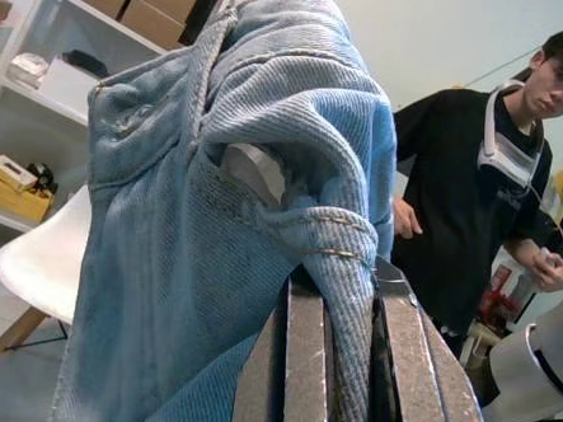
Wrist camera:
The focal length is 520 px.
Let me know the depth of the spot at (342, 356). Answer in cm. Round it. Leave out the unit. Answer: 8
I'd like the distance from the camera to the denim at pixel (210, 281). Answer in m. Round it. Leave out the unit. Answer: 0.12
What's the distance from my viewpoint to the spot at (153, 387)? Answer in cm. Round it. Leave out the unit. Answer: 15
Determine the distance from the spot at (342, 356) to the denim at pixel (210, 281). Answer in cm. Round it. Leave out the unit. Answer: 5
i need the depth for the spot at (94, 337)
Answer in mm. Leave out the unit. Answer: 175
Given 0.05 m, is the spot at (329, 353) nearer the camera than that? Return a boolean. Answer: False
